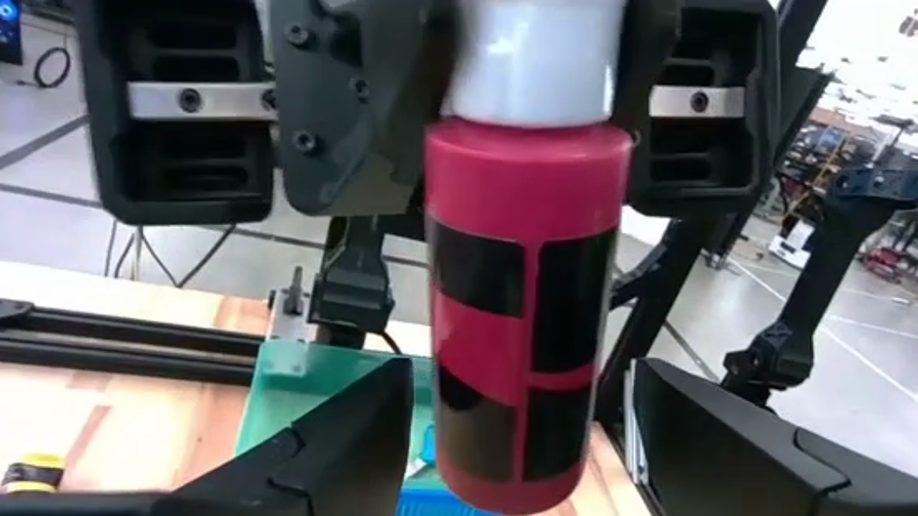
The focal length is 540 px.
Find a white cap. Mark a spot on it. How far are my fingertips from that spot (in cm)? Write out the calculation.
Where the fingertips would meet: at (530, 379), depth ~ 11.0 cm
White cap: at (539, 24), depth ~ 6.7 cm
Ahead = object depth - fingertip depth = 6.7 - 11.0 = -4.3 cm
Right of the fingertips ~ -0.3 cm
Down from the fingertips ~ -5.2 cm
Distance = sqrt(ahead**2 + right**2 + down**2) = sqrt((-4.3)**2 + (-0.3)**2 + (-5.2)**2) = 6.8 cm
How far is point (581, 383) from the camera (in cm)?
9.0
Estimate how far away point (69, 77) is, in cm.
400.9
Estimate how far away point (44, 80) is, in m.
3.786
